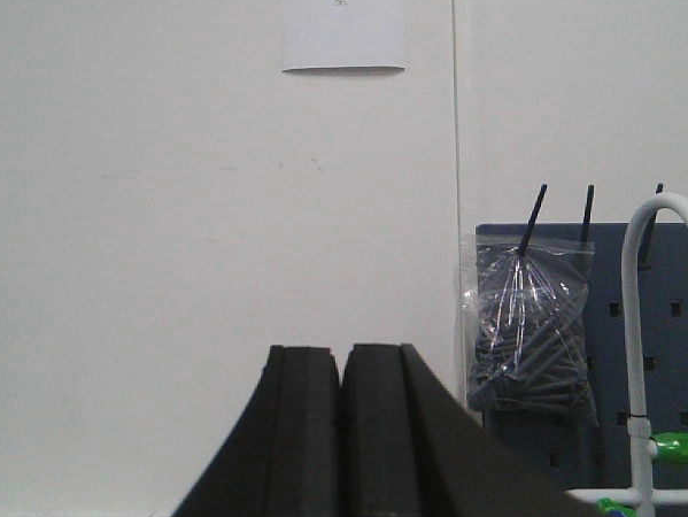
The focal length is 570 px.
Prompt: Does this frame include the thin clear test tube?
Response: no

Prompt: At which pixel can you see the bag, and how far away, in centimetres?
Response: 527,333, 81 cm

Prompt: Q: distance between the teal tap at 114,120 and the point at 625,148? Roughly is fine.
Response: I can't see the teal tap here.

